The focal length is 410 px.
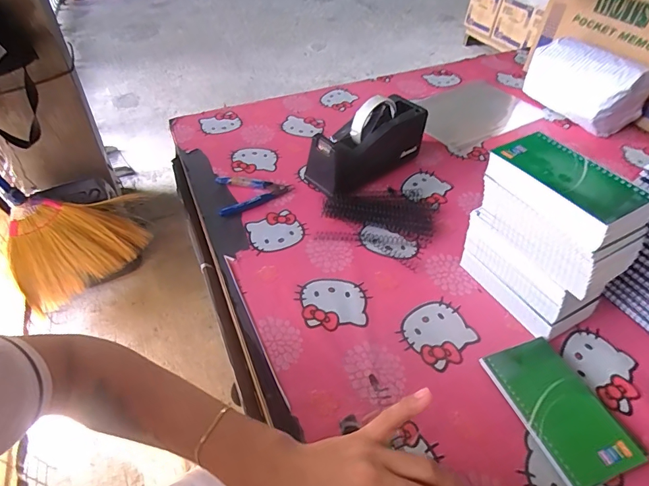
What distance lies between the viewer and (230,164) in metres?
0.697

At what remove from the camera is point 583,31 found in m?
0.870

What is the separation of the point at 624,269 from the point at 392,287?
24.1cm

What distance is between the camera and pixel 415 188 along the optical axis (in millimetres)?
674

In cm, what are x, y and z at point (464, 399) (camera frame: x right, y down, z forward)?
(14.1, 16.0, 45.1)

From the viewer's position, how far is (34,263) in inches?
49.76

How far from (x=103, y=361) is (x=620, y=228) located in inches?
19.39

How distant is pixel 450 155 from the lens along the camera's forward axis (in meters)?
0.756

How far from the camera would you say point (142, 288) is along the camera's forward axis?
1.578 meters

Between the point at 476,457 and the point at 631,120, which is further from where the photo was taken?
the point at 631,120

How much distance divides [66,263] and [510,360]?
1.392m

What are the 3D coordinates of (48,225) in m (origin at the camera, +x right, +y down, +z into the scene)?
(-0.878, -0.055, 1.224)

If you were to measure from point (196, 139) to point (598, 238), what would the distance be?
628mm

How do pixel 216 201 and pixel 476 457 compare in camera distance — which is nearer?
pixel 476 457

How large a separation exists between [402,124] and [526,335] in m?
0.350

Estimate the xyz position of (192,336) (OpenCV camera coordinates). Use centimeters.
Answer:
(-47.1, 33.0, 143.8)

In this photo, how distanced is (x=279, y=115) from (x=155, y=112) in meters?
2.076

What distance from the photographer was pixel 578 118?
80.3 cm

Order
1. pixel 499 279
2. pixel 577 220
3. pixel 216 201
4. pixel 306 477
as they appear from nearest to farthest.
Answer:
pixel 306 477, pixel 577 220, pixel 499 279, pixel 216 201

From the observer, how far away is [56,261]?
51.62 inches

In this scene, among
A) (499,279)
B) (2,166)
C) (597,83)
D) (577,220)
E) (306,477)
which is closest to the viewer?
(306,477)

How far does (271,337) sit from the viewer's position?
478mm

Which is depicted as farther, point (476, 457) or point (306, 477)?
point (476, 457)
